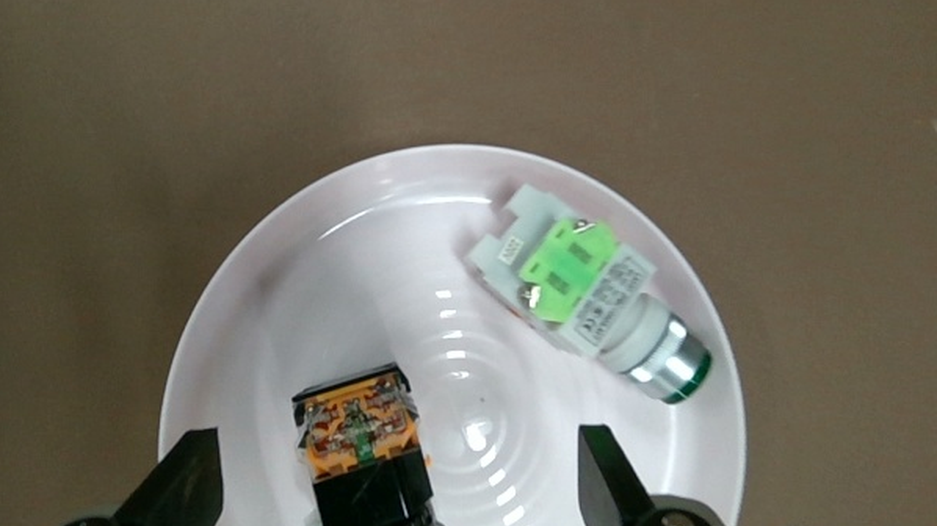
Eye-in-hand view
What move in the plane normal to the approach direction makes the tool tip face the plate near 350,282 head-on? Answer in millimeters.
Left by 19 millimeters; up by 33 millimeters
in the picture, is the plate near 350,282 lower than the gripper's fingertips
No
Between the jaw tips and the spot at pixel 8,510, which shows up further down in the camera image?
The spot at pixel 8,510
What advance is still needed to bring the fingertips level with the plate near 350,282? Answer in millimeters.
46 millimeters
